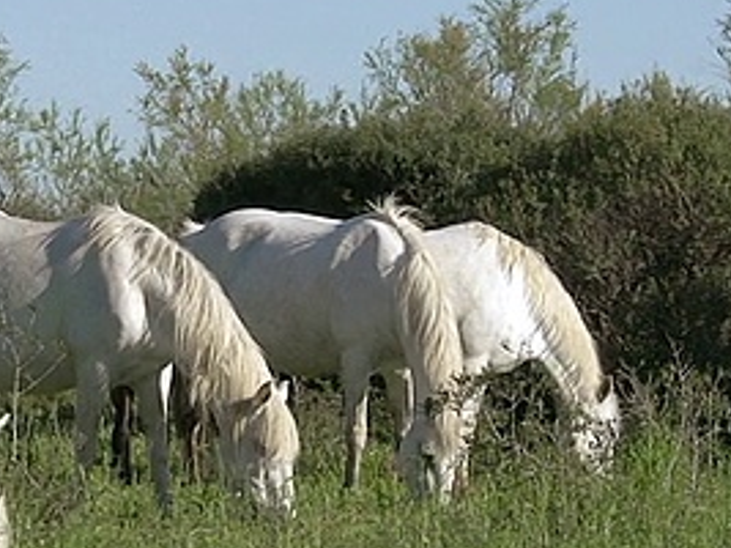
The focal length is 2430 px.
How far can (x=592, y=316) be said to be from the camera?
18799mm

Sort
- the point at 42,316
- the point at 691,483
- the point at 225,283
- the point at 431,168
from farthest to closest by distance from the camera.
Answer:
the point at 431,168
the point at 225,283
the point at 42,316
the point at 691,483

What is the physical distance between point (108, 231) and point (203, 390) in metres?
1.37

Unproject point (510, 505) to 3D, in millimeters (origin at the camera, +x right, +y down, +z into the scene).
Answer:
(661, 1057, 11185)

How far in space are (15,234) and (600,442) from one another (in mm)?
4449

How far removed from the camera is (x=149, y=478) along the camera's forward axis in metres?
15.3

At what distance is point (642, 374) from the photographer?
18.5m

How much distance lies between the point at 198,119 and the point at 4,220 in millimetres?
20130

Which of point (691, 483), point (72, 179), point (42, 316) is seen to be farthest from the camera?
point (72, 179)

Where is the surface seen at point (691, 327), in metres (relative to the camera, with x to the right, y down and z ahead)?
(2.44, 0.40, 18.51)

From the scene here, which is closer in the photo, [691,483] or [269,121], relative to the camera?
[691,483]

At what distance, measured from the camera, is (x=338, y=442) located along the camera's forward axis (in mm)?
17721

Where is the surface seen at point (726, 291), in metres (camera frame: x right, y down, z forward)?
(2.72, 0.14, 18.64)

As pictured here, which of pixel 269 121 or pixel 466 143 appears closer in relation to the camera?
pixel 466 143

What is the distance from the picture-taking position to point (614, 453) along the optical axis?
12.9 m

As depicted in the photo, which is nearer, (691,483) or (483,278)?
(691,483)

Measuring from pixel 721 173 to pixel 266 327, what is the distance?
4.57 m

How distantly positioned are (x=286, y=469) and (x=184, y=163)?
2112cm

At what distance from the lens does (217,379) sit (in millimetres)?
13812

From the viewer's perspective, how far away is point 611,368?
18534 millimetres

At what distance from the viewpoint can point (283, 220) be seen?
17.7 meters

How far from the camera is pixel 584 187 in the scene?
794 inches

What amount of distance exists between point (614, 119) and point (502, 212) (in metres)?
1.25
